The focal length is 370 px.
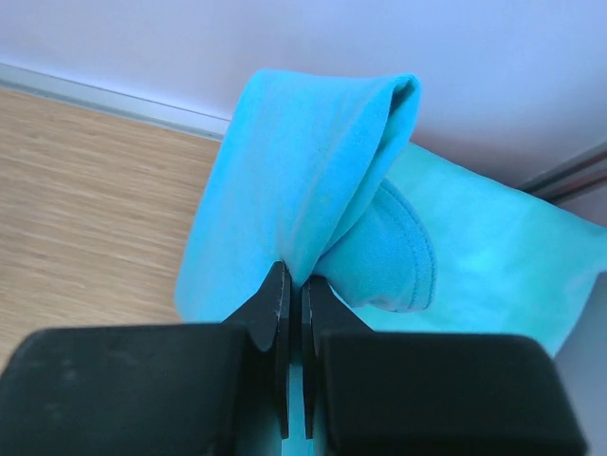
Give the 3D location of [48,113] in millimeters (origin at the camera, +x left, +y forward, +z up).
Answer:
(330, 474, 147)

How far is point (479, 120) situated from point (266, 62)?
219 mm

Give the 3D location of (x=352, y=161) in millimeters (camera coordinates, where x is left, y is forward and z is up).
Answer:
(-15, 120, 21)

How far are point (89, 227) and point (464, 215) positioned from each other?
0.424 meters

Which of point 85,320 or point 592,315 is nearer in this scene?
point 592,315

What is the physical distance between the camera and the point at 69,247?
17.30 inches

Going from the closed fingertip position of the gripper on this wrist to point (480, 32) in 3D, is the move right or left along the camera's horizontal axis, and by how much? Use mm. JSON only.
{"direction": "right", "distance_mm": 132}

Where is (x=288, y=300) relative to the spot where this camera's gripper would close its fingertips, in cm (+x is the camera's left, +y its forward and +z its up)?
(0.2, -4.1, -0.3)

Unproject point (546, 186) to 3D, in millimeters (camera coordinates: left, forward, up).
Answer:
(-283, 431, 48)

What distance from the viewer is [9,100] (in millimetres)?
474

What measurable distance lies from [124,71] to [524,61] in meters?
0.414

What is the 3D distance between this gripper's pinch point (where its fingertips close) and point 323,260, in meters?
0.025

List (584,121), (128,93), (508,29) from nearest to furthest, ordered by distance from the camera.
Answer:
(508,29)
(584,121)
(128,93)

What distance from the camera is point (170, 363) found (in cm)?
3.3

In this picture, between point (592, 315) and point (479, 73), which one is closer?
point (479, 73)

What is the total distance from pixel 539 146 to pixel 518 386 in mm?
435

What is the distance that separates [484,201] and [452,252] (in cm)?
5.8

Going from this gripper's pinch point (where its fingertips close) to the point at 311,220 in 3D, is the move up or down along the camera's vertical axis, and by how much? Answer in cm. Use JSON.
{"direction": "up", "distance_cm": 2.0}

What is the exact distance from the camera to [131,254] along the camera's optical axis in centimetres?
44.2

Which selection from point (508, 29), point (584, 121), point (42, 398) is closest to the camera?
point (42, 398)

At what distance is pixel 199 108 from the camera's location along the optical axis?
0.474 metres

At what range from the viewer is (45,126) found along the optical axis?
46.9cm

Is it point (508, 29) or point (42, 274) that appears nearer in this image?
point (508, 29)

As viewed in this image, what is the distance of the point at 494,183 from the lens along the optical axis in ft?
1.200

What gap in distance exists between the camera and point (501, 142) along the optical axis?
0.399 m

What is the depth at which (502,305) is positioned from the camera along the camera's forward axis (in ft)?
1.107

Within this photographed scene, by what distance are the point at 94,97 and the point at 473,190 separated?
1.553ft
